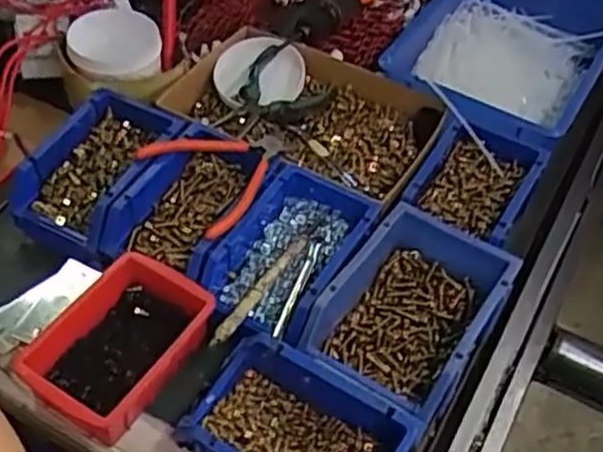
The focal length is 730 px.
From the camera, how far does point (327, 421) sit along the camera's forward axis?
57.2 cm

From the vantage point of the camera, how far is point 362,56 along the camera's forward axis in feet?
2.95

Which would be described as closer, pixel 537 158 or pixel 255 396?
pixel 255 396

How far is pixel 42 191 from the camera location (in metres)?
0.69

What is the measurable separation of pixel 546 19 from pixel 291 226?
468 mm

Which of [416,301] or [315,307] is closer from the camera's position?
[315,307]

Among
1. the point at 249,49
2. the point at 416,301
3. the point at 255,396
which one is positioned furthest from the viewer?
the point at 249,49

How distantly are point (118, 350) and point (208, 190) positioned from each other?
0.597ft

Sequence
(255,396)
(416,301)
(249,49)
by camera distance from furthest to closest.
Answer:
(249,49), (416,301), (255,396)

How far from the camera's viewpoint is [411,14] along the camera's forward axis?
37.00 inches

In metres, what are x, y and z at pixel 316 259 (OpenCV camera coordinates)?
(0.013, 0.031, 0.657)

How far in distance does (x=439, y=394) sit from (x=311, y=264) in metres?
0.17

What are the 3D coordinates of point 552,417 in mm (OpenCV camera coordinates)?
(220, 168, 634)

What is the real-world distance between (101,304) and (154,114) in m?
0.20

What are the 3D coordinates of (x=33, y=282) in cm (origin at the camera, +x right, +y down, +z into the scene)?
(-24.9, 5.3, 66.5)

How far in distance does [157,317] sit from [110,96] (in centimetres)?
24.6

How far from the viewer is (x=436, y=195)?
0.70m

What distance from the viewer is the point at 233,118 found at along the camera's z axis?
0.76 metres

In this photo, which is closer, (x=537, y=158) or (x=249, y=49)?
(x=537, y=158)

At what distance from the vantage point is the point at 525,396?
0.65 metres

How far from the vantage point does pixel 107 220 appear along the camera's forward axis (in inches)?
25.67

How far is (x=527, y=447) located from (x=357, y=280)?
20.3 centimetres

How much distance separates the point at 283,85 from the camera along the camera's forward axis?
79.3 cm
